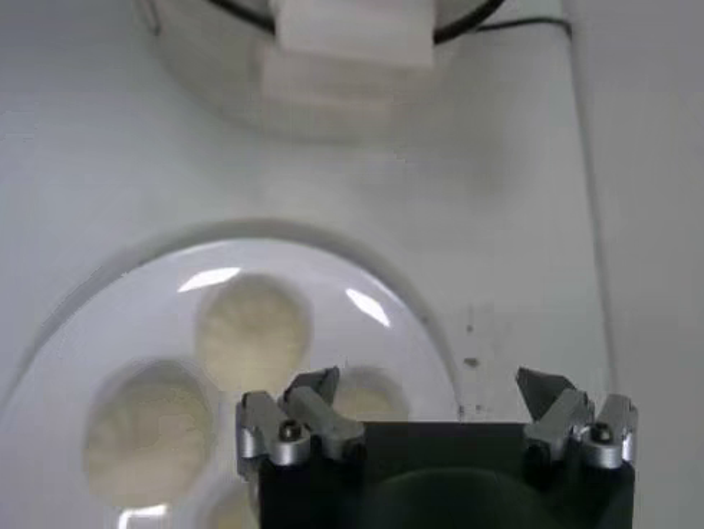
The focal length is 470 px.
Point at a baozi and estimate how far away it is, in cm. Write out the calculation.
Location: (252, 329)
Endpoints: (196, 332), (311, 332)
Apparent size = 311 - 196 = 115 px
True size ≈ 8.3 cm
Depth = focal length * true size / apparent size = 470 * 8.3 / 115 = 33.9 cm
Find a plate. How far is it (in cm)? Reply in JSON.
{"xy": [86, 338], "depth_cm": 31.8}
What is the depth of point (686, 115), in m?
0.420
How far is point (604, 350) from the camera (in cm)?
43.2
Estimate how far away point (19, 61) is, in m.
0.350
